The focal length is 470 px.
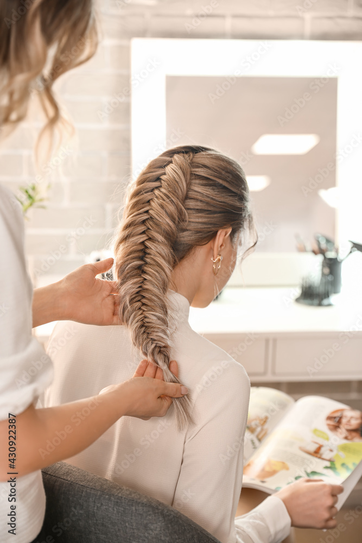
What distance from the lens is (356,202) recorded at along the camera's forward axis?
1882 millimetres

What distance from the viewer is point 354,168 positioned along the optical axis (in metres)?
1.87

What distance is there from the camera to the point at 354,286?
1889mm

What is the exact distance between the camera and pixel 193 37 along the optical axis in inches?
66.6

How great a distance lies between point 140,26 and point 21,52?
1368 mm

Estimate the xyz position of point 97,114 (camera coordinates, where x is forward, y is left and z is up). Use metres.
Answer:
(1.69, 0.30, 0.57)

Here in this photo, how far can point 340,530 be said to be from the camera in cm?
175

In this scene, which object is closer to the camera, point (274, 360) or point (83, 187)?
point (274, 360)

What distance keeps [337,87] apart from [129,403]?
5.37 ft

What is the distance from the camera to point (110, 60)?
5.45 feet

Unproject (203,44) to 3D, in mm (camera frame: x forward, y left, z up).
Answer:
(1701, -81, 822)

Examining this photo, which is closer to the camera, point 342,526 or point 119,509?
point 119,509

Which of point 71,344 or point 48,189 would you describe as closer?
point 71,344

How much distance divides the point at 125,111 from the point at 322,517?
4.62ft

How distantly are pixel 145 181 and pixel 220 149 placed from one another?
1.05 meters

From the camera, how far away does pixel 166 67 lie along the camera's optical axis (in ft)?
5.61

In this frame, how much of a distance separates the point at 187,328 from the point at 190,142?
1.16 meters

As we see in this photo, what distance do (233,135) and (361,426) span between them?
3.67 feet

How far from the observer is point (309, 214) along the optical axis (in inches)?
72.6

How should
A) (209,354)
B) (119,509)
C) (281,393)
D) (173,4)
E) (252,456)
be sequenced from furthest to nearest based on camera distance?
(173,4)
(281,393)
(252,456)
(209,354)
(119,509)

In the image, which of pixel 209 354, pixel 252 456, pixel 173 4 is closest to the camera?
pixel 209 354

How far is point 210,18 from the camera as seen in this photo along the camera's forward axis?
5.49 feet

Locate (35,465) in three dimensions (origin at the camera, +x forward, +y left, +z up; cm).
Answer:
(47, 14, -19)
